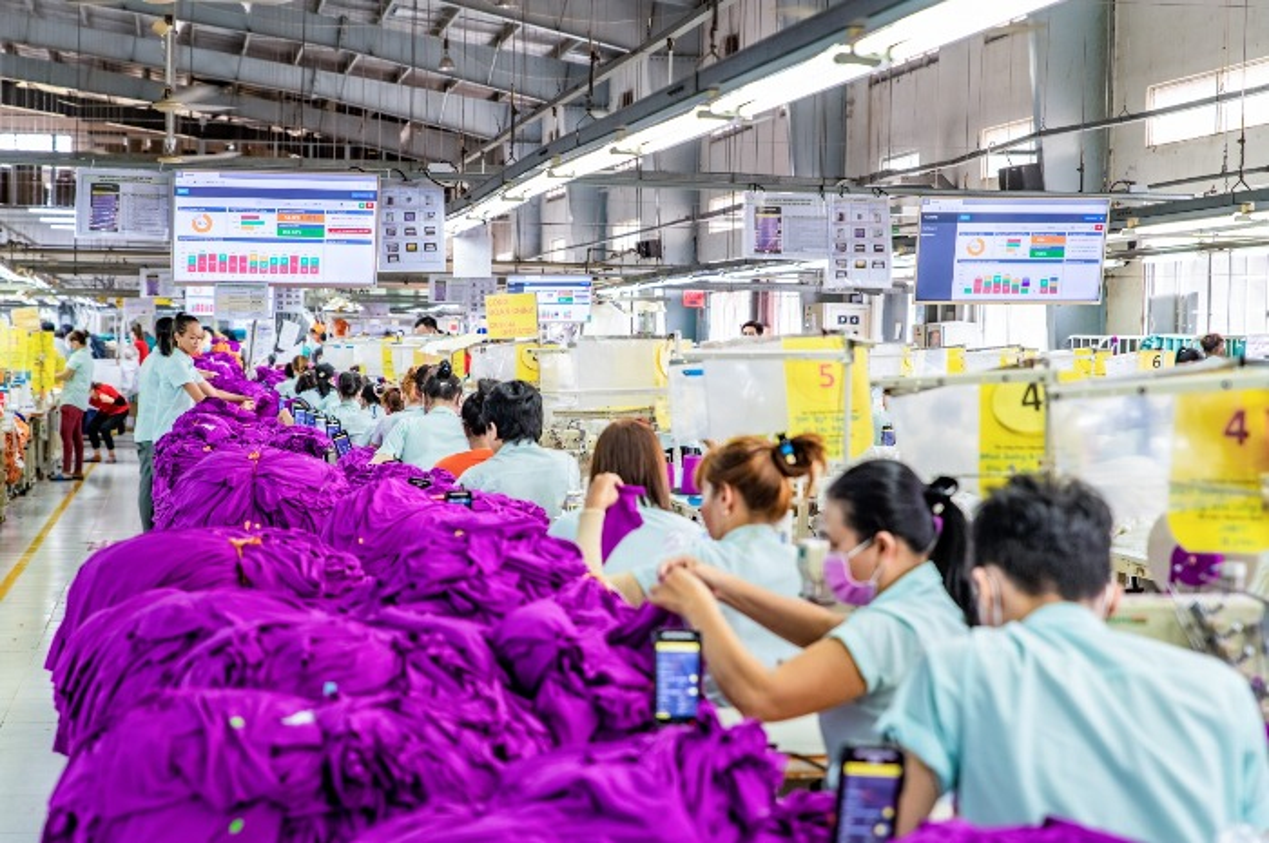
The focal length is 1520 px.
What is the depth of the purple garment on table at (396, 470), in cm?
563.7
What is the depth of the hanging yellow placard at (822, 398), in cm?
479.7
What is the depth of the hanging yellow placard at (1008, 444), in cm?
359.6
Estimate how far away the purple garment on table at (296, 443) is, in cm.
818.0
